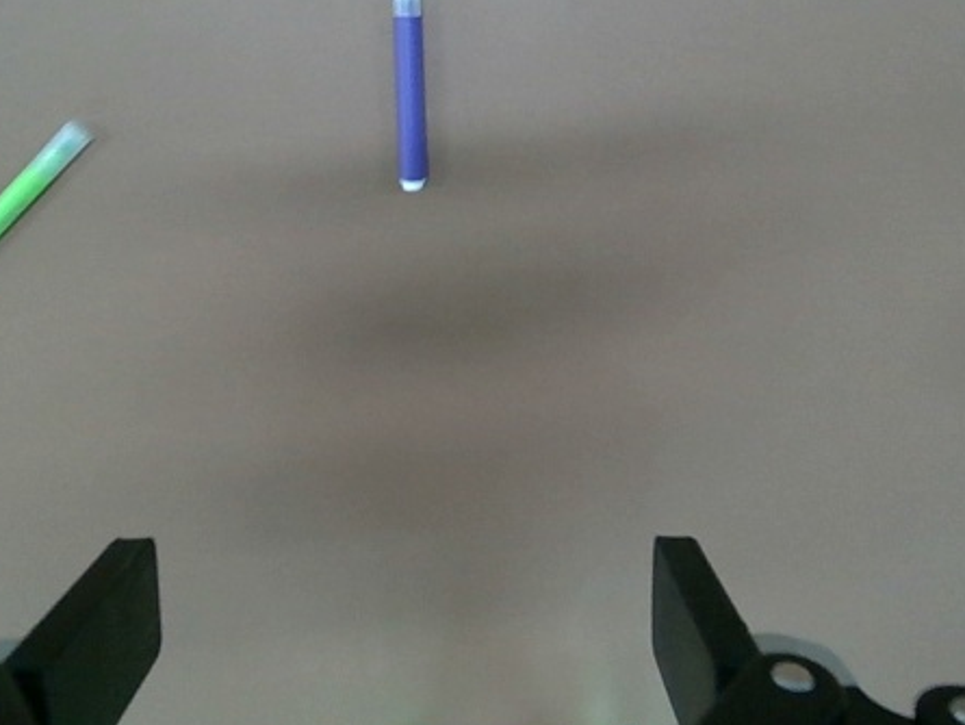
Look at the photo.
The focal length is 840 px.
Down or up: in the picture, where is the purple pen at (406, 14) compared with the lime green pen at (70, 142)? up
Relative to the purple pen at (406, 14), which way is the lime green pen at (70, 142) in the photo: right or left? left
